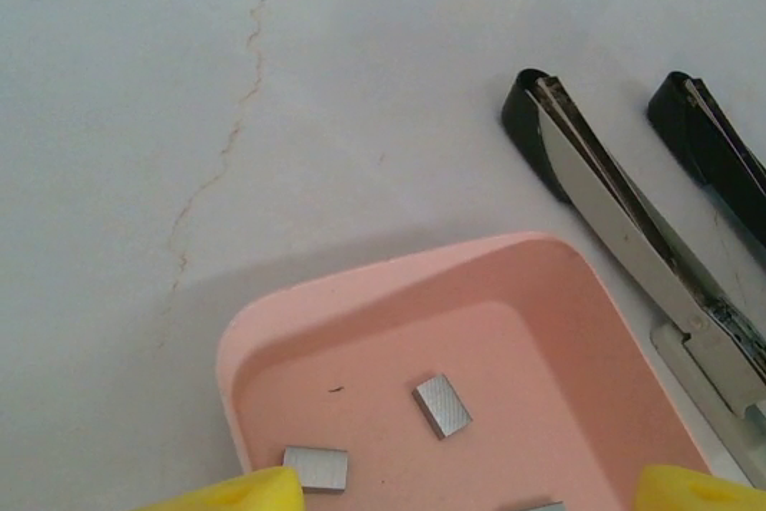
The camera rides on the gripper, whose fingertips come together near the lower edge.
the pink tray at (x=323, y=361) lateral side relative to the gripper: left
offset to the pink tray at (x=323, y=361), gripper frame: left by 4.9 cm, down by 3.6 cm and forward by 9.5 cm
